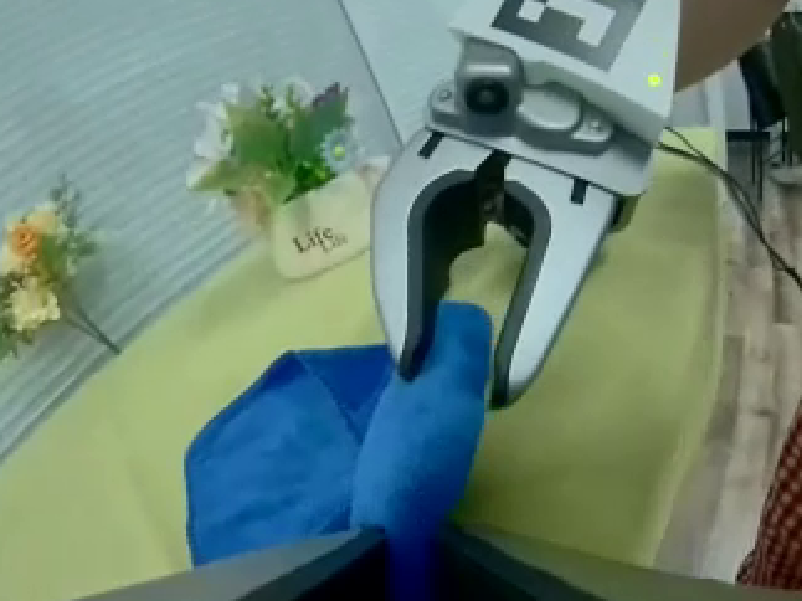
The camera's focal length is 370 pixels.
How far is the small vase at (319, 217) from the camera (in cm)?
35.5
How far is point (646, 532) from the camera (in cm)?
10.3
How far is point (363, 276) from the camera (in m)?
0.331
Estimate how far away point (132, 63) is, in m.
0.412
